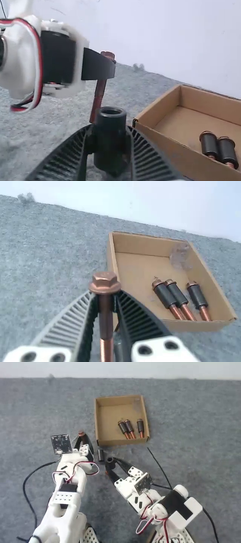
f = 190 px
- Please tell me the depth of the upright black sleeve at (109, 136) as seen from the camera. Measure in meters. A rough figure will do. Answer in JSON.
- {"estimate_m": 0.12}
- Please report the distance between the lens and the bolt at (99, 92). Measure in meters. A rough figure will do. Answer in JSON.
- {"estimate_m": 0.18}
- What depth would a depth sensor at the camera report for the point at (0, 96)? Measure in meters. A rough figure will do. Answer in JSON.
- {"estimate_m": 0.36}
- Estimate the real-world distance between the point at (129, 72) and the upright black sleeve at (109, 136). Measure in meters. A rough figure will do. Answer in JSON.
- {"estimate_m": 0.42}
